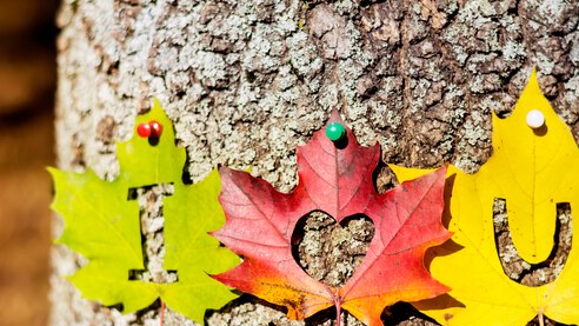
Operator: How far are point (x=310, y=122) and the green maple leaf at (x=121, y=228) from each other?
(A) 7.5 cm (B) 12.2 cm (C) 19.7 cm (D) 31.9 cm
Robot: A
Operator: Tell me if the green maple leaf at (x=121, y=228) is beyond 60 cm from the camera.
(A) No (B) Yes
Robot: A
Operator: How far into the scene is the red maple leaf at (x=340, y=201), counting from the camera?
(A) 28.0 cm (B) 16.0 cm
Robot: A
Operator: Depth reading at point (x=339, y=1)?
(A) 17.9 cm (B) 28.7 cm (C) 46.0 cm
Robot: B
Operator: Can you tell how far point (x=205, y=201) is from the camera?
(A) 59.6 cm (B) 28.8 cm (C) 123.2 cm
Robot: B
